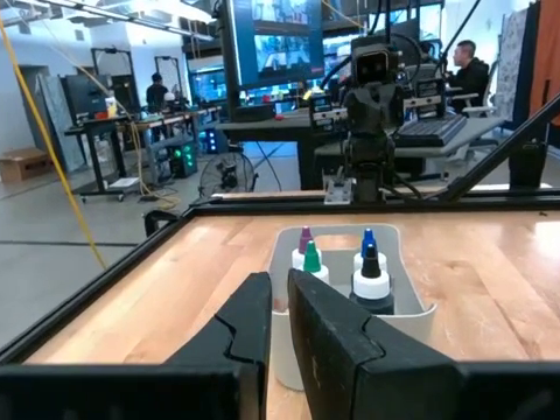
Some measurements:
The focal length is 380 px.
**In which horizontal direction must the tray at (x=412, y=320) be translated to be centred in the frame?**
left

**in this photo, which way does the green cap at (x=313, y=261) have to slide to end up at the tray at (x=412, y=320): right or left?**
right

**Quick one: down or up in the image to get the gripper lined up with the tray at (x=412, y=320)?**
down

